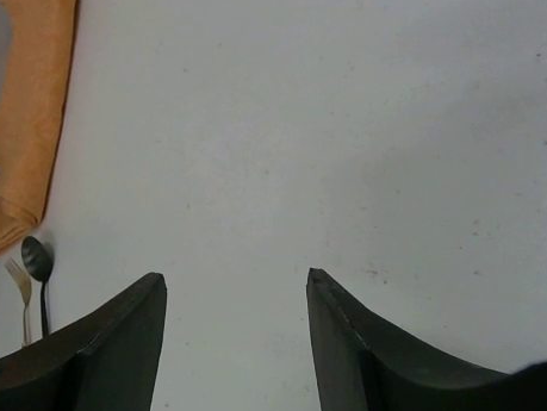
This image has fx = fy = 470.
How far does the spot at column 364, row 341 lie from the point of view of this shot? 3.5 in
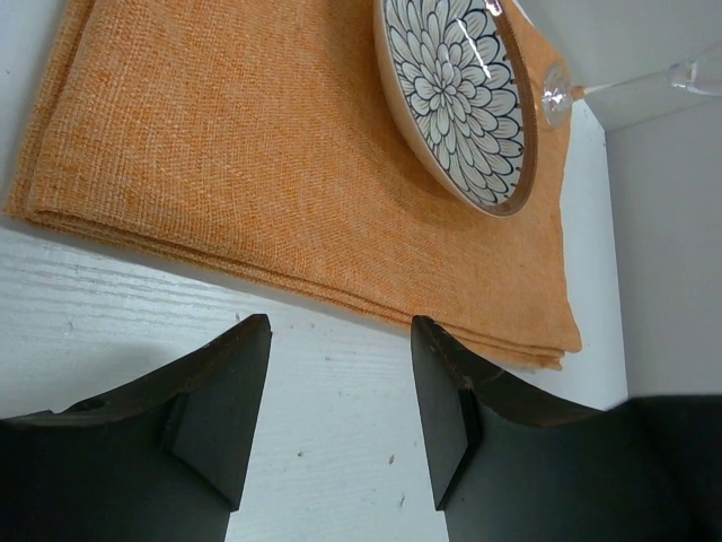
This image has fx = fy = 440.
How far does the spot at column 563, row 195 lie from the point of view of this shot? 21.7 in
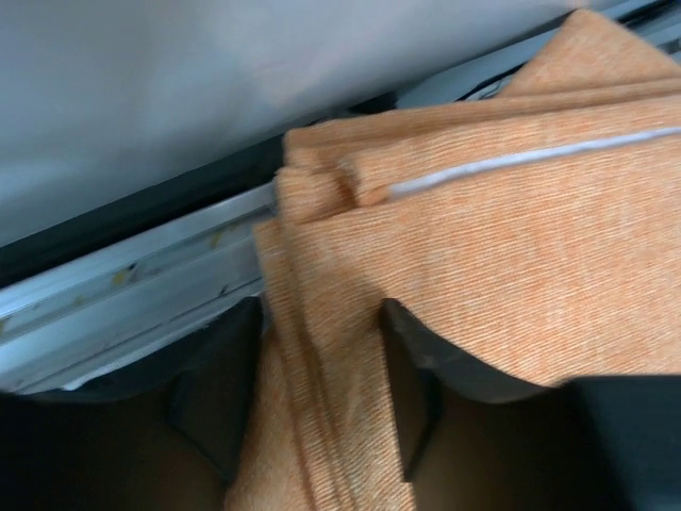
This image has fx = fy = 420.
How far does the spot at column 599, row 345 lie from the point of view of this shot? 6.9 in
